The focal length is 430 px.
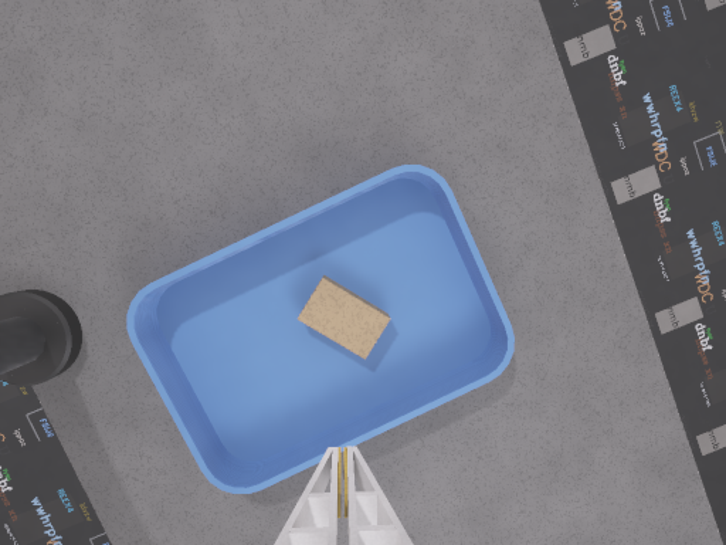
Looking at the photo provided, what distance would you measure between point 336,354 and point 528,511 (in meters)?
0.268

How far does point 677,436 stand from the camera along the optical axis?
46.2cm

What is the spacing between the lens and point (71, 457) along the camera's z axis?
43.6cm

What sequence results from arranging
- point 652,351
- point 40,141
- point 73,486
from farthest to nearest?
1. point 73,486
2. point 652,351
3. point 40,141

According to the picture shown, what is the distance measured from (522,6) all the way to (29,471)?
1493 mm

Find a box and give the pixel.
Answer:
(343,317)

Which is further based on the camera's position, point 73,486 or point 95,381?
point 73,486

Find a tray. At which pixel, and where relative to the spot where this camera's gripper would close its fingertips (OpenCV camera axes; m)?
[295, 379], offset (-0.060, 0.042, 0.282)

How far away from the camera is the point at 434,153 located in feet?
1.391

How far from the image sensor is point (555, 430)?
45.6cm

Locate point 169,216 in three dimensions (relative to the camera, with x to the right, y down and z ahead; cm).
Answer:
(-18.7, -5.4, 41.9)

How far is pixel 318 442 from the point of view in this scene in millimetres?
423

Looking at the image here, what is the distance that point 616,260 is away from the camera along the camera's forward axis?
44.1 cm

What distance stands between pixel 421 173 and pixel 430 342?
0.168 metres

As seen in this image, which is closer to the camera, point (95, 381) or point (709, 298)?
point (95, 381)

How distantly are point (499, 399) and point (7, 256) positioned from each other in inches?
19.88

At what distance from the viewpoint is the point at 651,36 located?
1116 millimetres

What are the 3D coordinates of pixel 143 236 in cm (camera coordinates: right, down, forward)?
(-21.2, -3.5, 41.9)

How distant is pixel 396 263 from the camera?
0.429m
